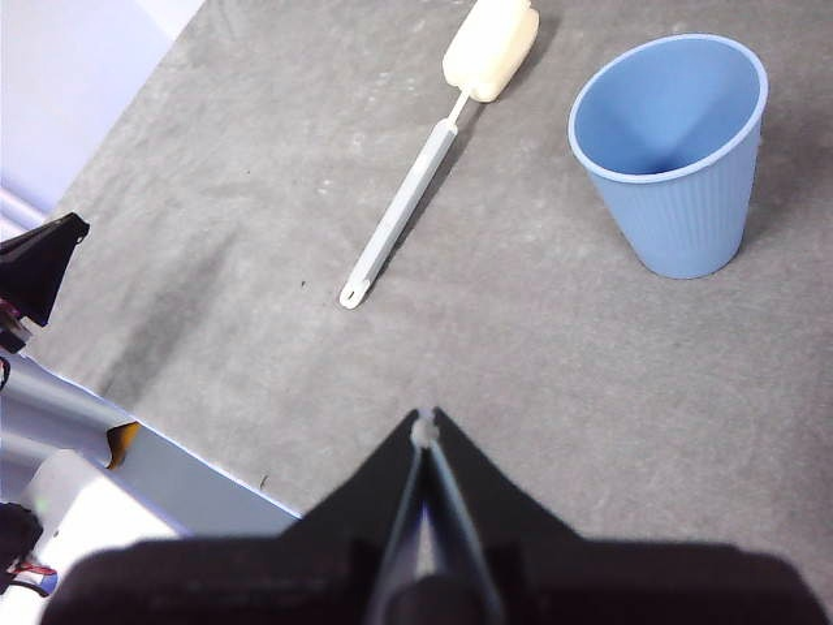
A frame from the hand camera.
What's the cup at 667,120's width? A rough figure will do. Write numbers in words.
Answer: Eight centimetres.
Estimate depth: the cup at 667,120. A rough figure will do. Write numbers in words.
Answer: Thirty-one centimetres.
